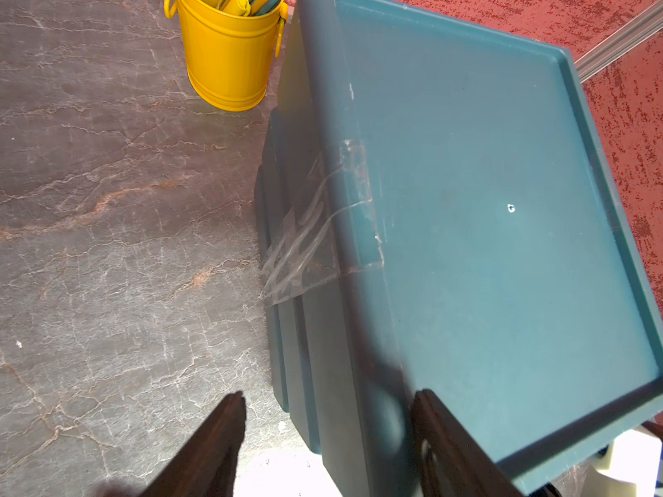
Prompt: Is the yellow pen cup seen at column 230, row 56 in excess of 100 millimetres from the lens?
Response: Yes

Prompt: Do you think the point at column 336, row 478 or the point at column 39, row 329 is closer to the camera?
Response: The point at column 336, row 478

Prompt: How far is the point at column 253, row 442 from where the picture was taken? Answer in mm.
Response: ~271 millimetres

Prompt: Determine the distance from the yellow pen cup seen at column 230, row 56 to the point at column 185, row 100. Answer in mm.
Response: ~90 millimetres

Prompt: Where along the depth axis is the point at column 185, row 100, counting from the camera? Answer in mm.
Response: ~318 millimetres

